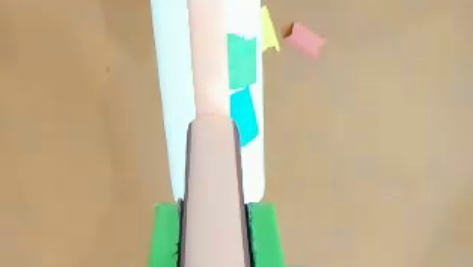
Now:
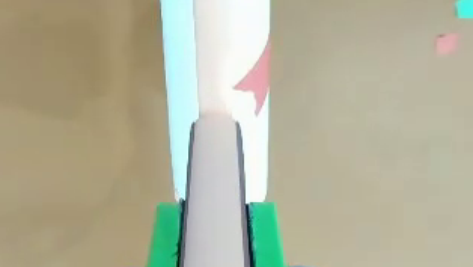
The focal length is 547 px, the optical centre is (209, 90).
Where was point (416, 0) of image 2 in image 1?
out of view
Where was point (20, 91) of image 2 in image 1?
out of view
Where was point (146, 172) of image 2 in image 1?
out of view
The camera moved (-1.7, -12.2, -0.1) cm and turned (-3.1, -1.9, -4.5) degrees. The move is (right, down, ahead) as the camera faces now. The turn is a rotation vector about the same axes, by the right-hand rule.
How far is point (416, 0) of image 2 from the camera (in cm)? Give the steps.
In image 1: out of view, so can't triangulate
Depth by eye ≈ 33.7 cm
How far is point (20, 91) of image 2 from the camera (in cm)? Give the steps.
In image 1: out of view, so can't triangulate
Depth by eye ≈ 27.0 cm
